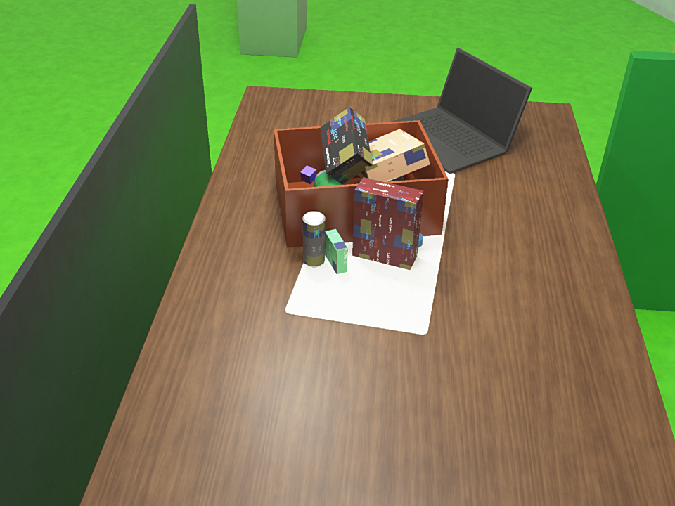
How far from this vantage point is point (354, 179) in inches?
87.81

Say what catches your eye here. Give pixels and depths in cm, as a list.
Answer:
- laptop [473,113]: 244.1 cm

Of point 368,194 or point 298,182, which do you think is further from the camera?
point 298,182

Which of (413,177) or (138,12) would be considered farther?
(138,12)

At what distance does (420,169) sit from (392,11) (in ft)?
12.076

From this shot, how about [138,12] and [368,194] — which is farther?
[138,12]

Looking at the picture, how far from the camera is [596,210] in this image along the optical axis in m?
2.139

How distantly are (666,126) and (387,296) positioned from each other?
1347mm

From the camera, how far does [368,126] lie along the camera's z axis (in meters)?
2.142

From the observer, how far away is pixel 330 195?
74.98 inches

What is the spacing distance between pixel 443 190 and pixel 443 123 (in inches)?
23.22

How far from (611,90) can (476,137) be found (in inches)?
101.39

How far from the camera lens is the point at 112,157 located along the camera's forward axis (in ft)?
6.171

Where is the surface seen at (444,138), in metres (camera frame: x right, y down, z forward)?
(0.324, -0.349, 2.404)

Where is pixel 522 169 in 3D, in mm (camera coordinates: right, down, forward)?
(536, -242, 2297)

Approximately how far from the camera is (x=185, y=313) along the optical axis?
70.42 inches

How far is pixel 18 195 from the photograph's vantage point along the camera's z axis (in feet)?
12.002

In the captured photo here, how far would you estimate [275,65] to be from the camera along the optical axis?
480.9 cm
